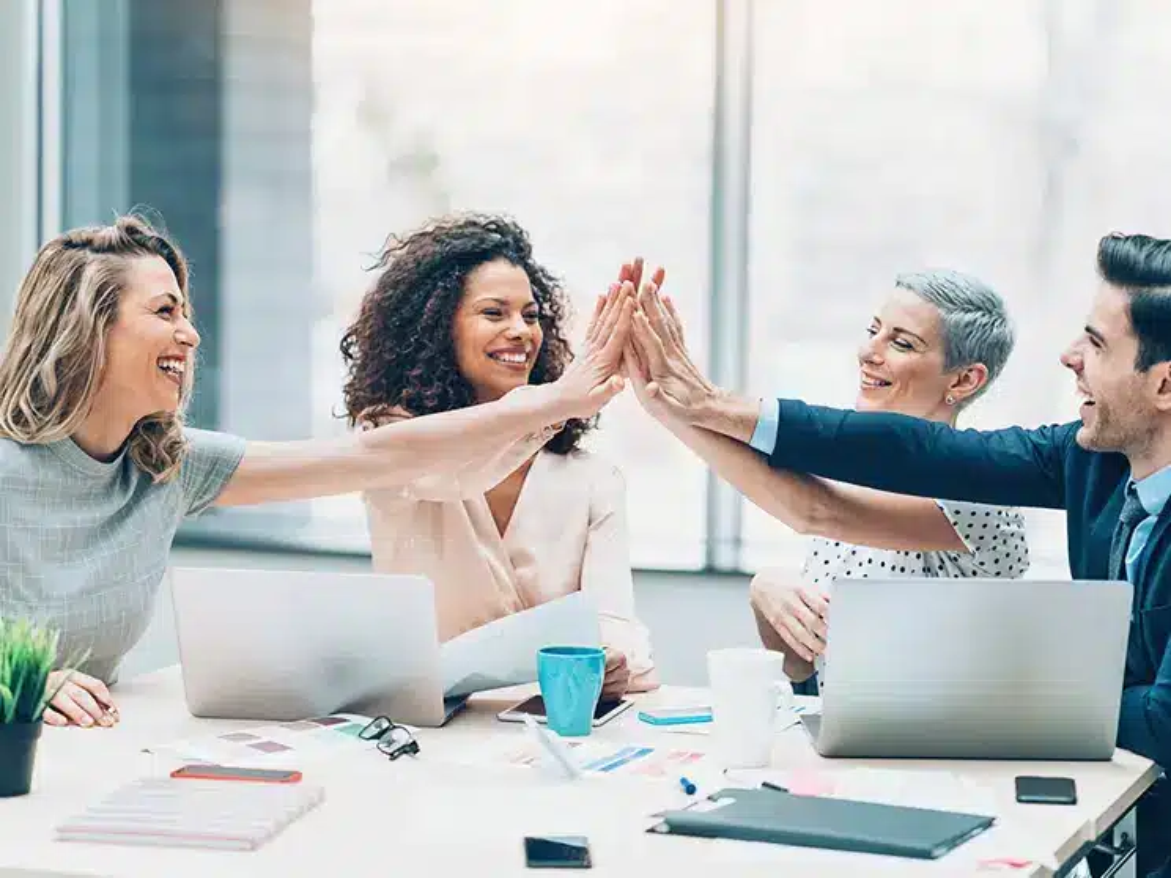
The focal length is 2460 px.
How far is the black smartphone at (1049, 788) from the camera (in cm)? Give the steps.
Opposite edges: (1014, 789), (1076, 791)
True size across the line of sight ≈ 6.7 cm
Size in pixels = sqrt((1076 - 1014)^2 + (791 - 789)^2) = 62 px
Distance from the camera = focal length * true size / size in pixels = 2460 * 6.7 / 62 = 265.8 cm
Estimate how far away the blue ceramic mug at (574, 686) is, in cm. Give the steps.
Opposite edges: (569, 645), (569, 737)
True size across the line of sight ≈ 10.8 cm
Size in pixels = 737 - 645 = 92 px
Distance from the camera = focal length * true size / size in pixels = 2460 * 10.8 / 92 = 288.8 cm
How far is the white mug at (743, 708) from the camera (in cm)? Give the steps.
Opposite edges: (746, 648), (756, 768)
True size across the line of sight ≈ 13.5 cm
Size in pixels = sqrt((756 - 746)^2 + (768 - 648)^2) = 120 px
Distance from the camera = focal length * true size / size in pixels = 2460 * 13.5 / 120 = 276.8 cm
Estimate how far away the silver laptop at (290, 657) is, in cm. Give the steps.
Opposite edges: (177, 640), (439, 651)
True size across the line of sight ≈ 31.2 cm
Size in pixels = sqrt((439 - 177)^2 + (651 - 640)^2) = 262 px
Distance from the camera = focal length * true size / size in pixels = 2460 * 31.2 / 262 = 292.9 cm
